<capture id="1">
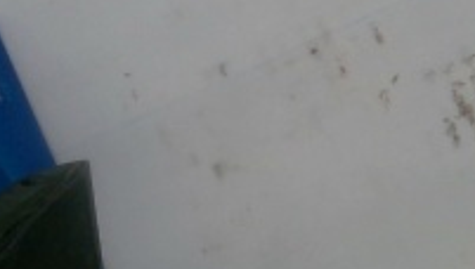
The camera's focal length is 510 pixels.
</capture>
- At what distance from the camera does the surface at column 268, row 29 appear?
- ~0.260 metres
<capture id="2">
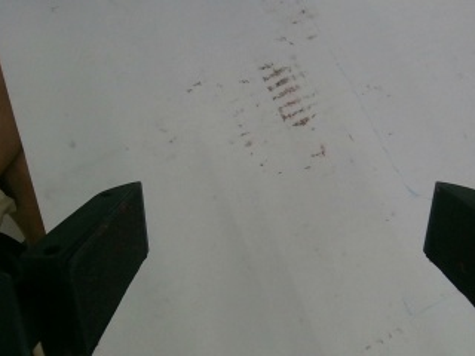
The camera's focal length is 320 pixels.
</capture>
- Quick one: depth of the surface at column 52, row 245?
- ~0.066 metres
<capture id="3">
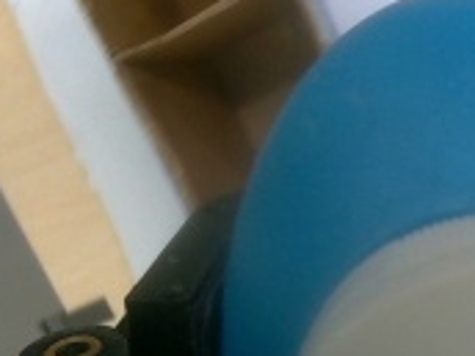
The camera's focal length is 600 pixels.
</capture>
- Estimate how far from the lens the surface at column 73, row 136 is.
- ~0.500 metres
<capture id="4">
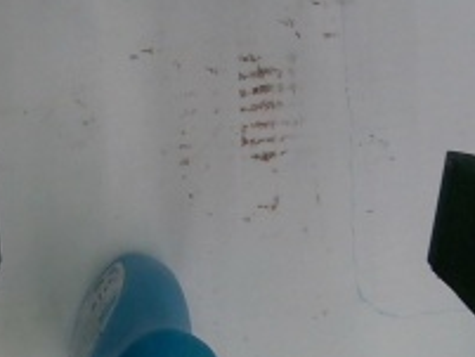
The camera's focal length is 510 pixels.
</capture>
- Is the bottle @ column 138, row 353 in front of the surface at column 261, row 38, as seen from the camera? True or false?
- true
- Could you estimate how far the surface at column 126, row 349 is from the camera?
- ~0.196 metres
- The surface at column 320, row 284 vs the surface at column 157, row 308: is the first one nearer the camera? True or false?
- false
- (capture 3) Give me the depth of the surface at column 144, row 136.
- ~0.483 metres
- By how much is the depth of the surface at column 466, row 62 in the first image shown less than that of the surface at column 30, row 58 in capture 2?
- 0.073 metres
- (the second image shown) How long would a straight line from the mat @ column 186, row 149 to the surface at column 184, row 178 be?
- ~0.028 metres
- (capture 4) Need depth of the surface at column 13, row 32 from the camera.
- ~0.308 metres
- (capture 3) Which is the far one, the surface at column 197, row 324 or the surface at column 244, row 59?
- the surface at column 244, row 59
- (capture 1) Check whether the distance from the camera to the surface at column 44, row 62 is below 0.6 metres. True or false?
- true
